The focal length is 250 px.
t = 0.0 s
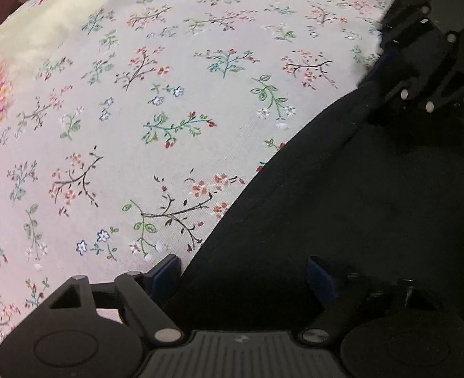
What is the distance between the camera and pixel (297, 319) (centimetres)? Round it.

11 cm

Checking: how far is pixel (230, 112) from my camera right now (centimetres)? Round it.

17 cm

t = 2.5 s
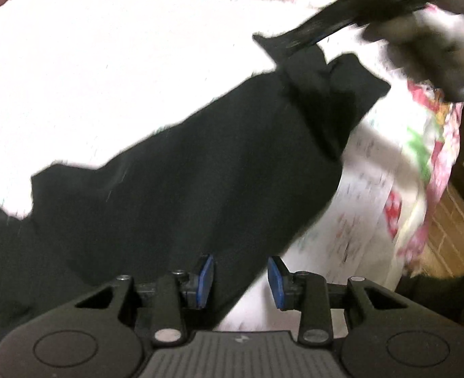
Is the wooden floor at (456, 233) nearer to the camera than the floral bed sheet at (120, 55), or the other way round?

The floral bed sheet

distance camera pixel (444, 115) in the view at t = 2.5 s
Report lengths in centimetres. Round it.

42 cm

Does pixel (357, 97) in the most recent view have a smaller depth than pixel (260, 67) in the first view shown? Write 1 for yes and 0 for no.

0

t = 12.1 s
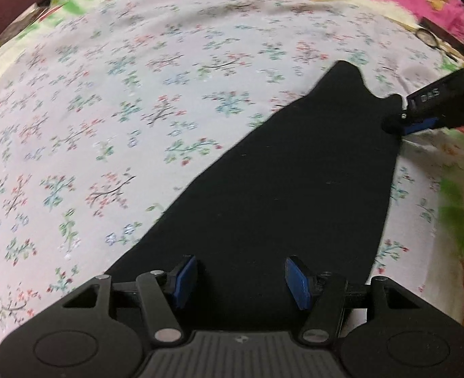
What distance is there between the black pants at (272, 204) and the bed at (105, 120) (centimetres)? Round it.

22 cm

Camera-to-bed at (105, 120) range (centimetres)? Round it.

27 cm

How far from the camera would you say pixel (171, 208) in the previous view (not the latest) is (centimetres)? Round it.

22 cm

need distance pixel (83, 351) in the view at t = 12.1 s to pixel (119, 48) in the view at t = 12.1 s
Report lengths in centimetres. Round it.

44 cm

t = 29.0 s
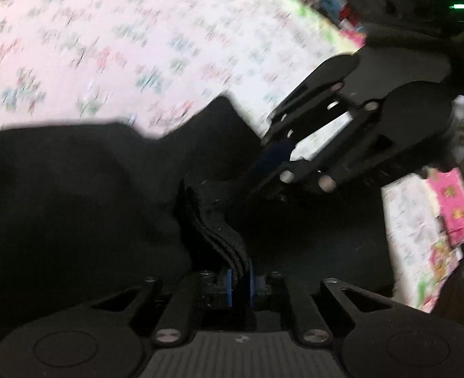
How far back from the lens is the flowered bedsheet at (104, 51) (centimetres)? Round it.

20 cm

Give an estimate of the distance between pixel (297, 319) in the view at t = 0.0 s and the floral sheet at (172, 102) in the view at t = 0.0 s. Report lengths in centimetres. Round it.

16 cm

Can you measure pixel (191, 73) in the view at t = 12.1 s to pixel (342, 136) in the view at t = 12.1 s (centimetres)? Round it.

20 cm

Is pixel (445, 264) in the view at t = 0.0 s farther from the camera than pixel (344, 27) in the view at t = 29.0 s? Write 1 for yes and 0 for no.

0

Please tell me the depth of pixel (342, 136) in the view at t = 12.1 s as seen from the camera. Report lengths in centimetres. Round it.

23 cm

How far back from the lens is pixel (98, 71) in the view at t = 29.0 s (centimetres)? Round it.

19 cm

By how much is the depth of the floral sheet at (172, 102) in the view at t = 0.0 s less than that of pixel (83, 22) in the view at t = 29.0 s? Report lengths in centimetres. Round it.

3 cm

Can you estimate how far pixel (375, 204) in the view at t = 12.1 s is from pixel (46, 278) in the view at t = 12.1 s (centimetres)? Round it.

31 cm

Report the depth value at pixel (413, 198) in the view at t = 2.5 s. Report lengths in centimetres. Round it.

29 cm

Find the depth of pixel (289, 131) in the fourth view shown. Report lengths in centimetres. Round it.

17 cm

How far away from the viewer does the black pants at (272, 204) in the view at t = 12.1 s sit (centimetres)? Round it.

19 cm

